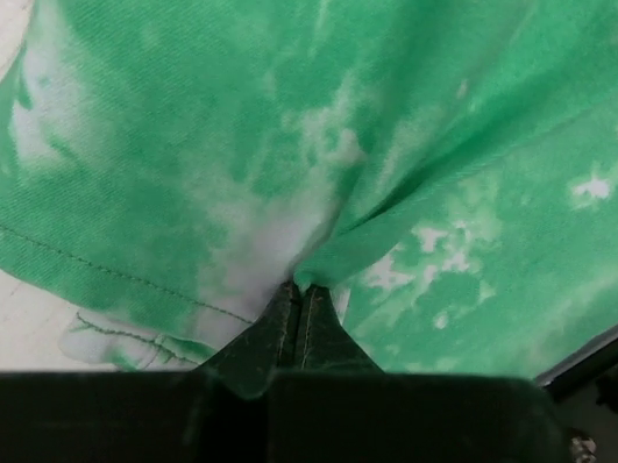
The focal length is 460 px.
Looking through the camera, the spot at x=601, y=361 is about 17.2 centimeters away.
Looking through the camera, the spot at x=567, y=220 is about 14.3 centimeters away.
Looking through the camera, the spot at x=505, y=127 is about 13.0 centimeters away.
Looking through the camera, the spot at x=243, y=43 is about 11.0 centimeters away.
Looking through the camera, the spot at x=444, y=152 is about 13.2 centimeters away.
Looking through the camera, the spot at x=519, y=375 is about 16.4 centimeters away.
